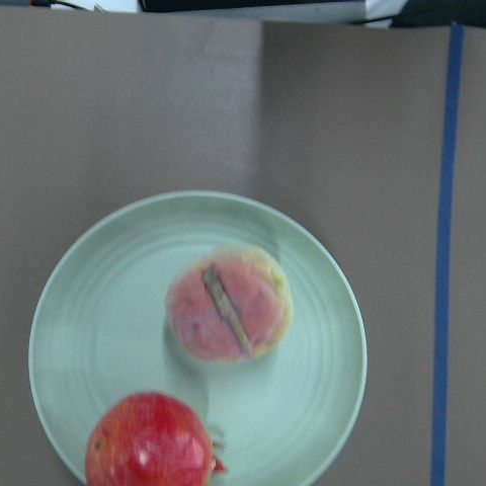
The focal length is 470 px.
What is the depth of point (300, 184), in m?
0.351
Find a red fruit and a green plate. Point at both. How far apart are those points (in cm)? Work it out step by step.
Red fruit: at (152, 440), depth ≈ 26.1 cm
Green plate: at (279, 410), depth ≈ 32.5 cm
Offset in the image plane ≈ 8.4 cm
Depth offset = 32.5 - 26.1 = 6.4 cm
Distance = √(offset in the image plane² + depth offset²) = √(8.4² + 6.4²) = 10.6 cm
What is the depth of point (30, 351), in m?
0.314
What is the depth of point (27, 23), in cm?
37.1
